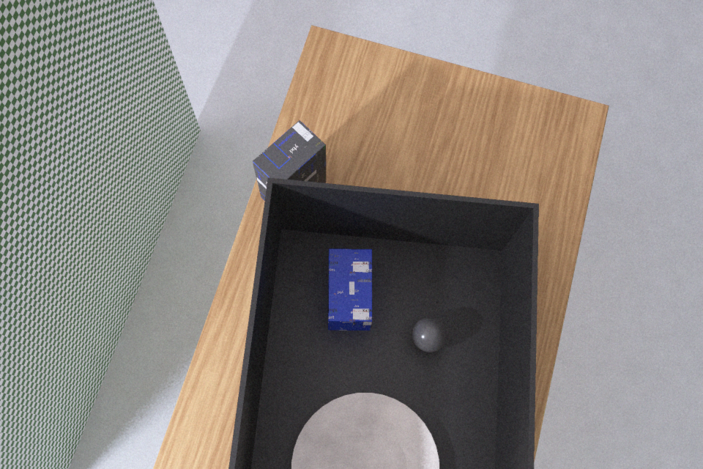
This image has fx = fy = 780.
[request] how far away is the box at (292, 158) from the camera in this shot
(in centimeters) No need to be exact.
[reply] 121
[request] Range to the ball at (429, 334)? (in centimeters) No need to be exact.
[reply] 124
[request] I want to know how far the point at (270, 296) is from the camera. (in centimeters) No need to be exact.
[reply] 127
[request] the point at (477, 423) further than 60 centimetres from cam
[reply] yes
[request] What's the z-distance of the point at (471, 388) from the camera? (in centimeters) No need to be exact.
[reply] 127
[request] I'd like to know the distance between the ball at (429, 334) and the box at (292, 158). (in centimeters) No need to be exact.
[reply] 35
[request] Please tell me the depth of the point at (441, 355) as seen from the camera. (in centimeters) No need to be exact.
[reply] 128
